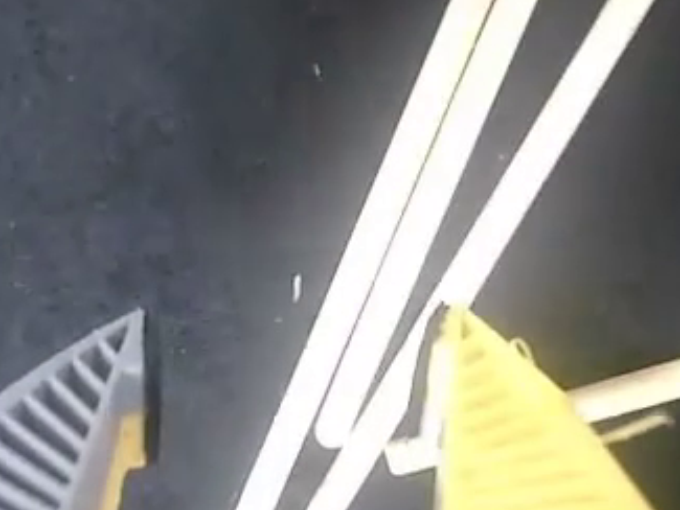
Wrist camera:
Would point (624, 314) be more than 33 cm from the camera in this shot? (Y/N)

N

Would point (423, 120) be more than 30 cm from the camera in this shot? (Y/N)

N

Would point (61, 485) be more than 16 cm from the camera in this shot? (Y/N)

N

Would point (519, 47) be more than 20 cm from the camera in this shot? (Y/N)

N

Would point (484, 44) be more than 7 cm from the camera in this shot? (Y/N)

Y

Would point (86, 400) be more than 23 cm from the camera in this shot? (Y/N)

N

